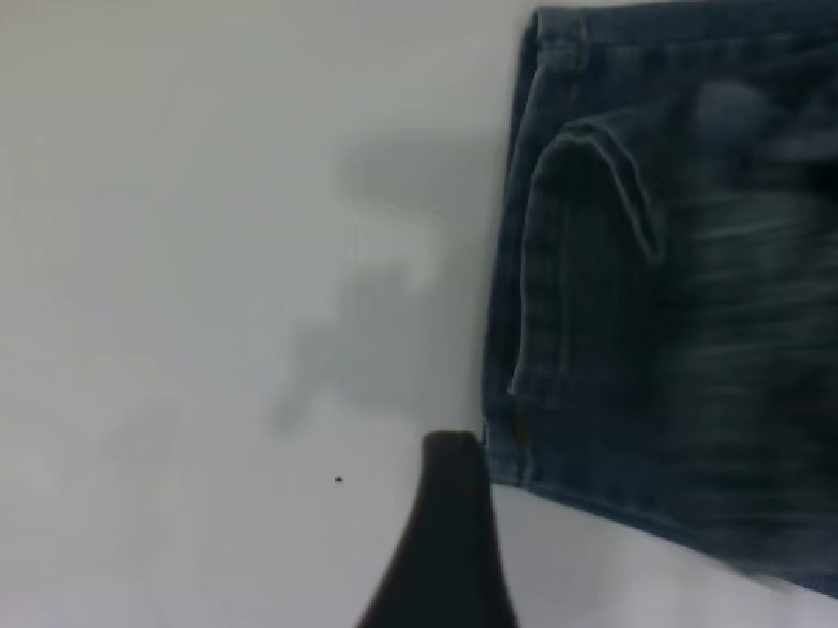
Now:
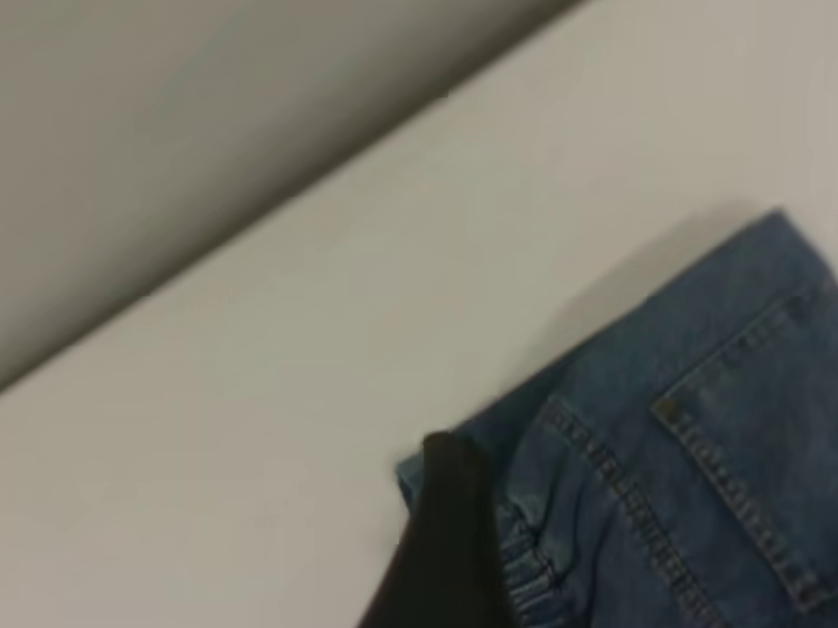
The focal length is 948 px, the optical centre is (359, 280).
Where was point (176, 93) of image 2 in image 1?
out of view
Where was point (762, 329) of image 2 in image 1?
out of view
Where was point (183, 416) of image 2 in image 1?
[467, 7]
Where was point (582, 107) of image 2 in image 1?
out of view
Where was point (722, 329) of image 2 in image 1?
out of view
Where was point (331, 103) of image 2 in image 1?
out of view
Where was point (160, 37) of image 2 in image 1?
out of view
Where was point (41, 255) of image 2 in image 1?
out of view
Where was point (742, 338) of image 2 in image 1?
out of view
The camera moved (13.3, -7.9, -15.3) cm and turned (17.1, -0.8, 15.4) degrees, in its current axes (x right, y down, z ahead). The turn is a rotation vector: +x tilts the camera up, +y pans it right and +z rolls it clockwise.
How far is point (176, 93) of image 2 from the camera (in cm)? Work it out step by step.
Same point in image 1: out of view, so can't triangulate
Depth by eye ≈ 49.4 cm
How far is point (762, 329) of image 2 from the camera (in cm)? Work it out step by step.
Same point in image 1: out of view, so can't triangulate
Depth by eye ≈ 43.3 cm
